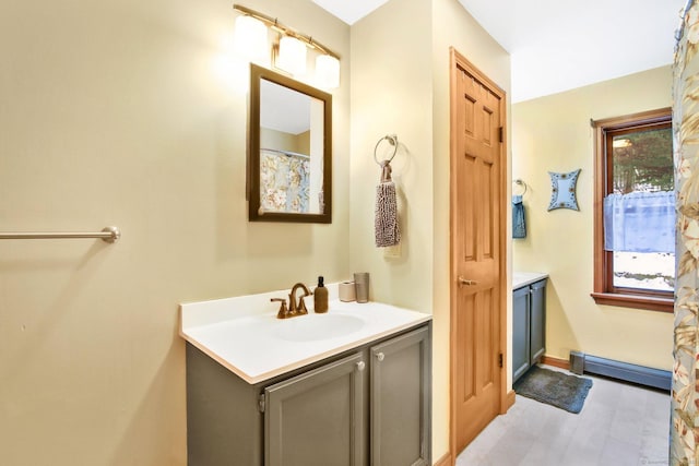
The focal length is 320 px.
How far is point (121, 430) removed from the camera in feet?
3.76

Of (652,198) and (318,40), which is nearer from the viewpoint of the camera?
(318,40)

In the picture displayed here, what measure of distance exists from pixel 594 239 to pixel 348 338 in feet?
8.41

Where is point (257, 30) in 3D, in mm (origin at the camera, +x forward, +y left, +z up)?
(1416, 411, 906)

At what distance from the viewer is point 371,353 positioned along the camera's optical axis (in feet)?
4.01

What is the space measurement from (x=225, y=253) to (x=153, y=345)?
0.44 metres

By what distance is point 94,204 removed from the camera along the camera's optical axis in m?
1.10

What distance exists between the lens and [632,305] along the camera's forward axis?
98.8 inches

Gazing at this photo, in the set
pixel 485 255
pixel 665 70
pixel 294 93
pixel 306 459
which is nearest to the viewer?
pixel 306 459

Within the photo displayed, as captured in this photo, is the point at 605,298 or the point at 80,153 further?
the point at 605,298

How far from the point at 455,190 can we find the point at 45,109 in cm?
168

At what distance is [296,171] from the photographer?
1.65m

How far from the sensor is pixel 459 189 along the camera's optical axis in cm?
173

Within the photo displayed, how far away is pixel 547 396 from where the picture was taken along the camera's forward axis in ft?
7.56

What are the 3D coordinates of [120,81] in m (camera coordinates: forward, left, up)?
(1.15, 0.83, 0.55)

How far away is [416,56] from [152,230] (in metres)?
1.45

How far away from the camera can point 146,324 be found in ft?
3.94

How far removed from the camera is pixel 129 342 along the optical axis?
3.82ft

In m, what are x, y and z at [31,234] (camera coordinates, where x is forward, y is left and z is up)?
(0.94, 0.94, 0.00)

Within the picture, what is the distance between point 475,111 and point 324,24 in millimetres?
1005

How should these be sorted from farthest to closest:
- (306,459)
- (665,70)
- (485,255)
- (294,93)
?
(665,70), (485,255), (294,93), (306,459)

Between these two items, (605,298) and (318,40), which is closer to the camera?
(318,40)

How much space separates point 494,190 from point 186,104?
1.80 meters
